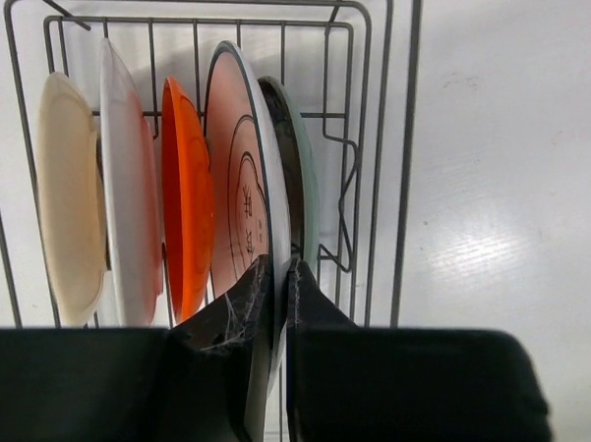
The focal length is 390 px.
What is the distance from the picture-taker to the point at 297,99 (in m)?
0.296

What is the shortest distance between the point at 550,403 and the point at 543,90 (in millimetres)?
293

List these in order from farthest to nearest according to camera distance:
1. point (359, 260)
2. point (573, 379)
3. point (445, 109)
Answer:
1. point (573, 379)
2. point (359, 260)
3. point (445, 109)

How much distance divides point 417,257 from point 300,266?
0.740ft

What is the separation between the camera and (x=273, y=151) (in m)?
0.145

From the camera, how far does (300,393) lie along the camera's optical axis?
0.030 m

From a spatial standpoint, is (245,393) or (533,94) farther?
(533,94)

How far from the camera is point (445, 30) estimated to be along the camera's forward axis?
0.939ft

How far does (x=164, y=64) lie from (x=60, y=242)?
6.33 inches

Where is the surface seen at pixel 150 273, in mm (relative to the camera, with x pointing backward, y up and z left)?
(-192, -26, 72)

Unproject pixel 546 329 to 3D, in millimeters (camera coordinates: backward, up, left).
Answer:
(-350, -100, -231)

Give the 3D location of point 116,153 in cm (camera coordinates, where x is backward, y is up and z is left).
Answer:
(-16.6, 2.9, 7.7)

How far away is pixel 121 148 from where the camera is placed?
17.0 centimetres

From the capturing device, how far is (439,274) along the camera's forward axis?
33.5 centimetres

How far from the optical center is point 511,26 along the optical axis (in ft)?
0.938

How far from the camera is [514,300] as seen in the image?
34.2 centimetres

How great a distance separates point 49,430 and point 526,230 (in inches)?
14.45

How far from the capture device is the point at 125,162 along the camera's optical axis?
172 millimetres

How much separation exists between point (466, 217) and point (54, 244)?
0.294 meters

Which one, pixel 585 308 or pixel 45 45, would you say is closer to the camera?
pixel 45 45

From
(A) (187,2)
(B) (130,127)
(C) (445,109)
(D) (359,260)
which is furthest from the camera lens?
(D) (359,260)

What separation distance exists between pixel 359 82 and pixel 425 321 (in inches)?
8.43
